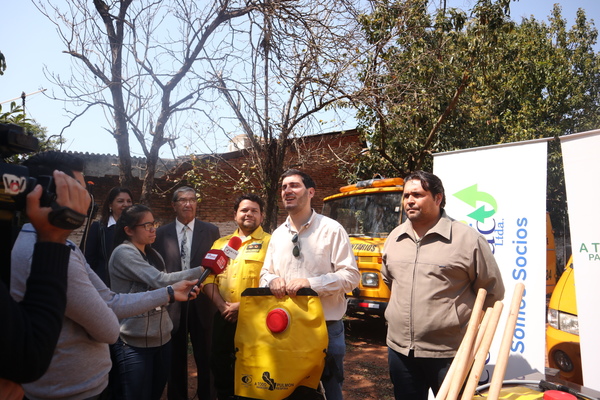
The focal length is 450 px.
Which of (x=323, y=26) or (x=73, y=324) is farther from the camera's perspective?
(x=323, y=26)

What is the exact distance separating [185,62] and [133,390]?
5.27m

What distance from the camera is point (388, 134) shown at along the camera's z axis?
10.6 m

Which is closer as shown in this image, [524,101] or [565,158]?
[565,158]

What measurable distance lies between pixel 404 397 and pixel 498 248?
6.39 ft

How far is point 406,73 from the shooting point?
1041 cm

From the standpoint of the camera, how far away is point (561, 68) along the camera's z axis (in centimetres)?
1719

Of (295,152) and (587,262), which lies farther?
(295,152)

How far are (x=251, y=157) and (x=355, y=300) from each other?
3.17 metres

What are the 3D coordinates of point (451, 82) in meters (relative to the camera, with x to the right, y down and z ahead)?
(3.49, -2.71, 10.38)

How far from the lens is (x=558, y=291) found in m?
4.38

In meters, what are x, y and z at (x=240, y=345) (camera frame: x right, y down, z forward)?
(-0.38, 0.92, 2.84)

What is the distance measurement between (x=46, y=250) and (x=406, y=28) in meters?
9.52

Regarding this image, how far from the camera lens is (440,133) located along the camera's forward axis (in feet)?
38.8

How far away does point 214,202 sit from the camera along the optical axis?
14.6 meters

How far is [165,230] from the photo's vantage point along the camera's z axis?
4582 mm

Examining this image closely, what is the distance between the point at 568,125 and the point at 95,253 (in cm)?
1861

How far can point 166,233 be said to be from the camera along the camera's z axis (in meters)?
4.55

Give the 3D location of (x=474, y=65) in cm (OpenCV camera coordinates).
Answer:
(398, -307, 1027)

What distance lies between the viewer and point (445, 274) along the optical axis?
285cm

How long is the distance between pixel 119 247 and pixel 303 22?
543cm

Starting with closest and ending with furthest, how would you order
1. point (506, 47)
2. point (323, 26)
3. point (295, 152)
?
1. point (323, 26)
2. point (295, 152)
3. point (506, 47)

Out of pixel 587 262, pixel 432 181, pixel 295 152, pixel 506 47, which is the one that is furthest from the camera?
pixel 506 47
